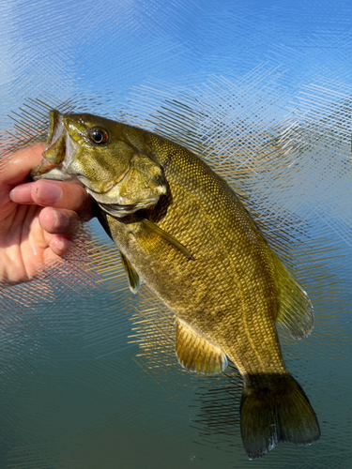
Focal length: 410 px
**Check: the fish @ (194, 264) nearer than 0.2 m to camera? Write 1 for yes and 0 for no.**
0

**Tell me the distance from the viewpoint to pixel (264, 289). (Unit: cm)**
Roughly 28.8 cm.

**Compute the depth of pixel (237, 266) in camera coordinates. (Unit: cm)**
28.0 cm, roughly.

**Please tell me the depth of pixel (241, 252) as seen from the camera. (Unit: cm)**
It's roughly 28.0 cm from the lens.

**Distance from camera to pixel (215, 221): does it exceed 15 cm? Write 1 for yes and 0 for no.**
1

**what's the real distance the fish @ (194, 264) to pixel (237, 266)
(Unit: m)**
It's about 0.031 m.

